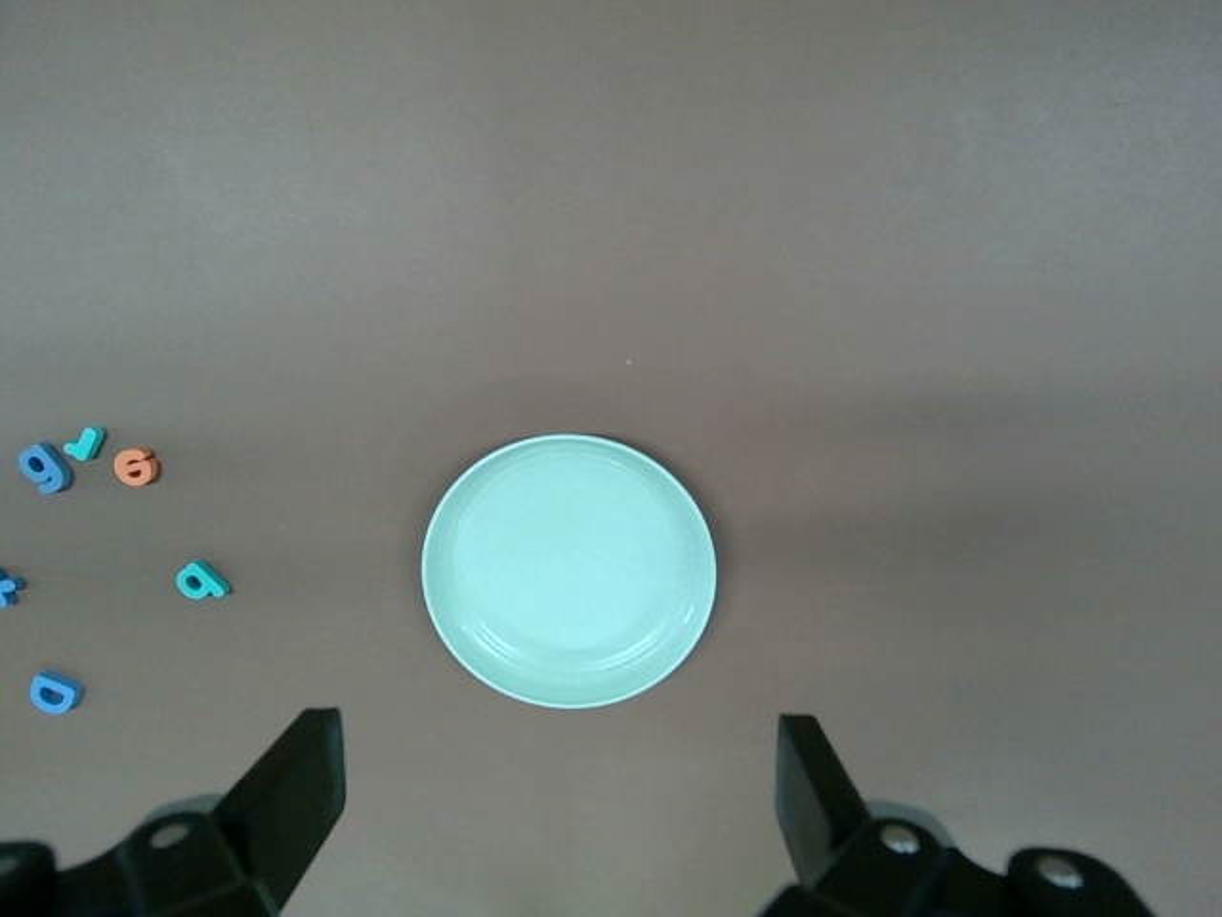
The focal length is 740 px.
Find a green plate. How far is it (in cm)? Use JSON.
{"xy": [569, 570], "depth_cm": 51.9}
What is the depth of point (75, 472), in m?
0.51
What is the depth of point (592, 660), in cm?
53.3
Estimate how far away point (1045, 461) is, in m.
0.50
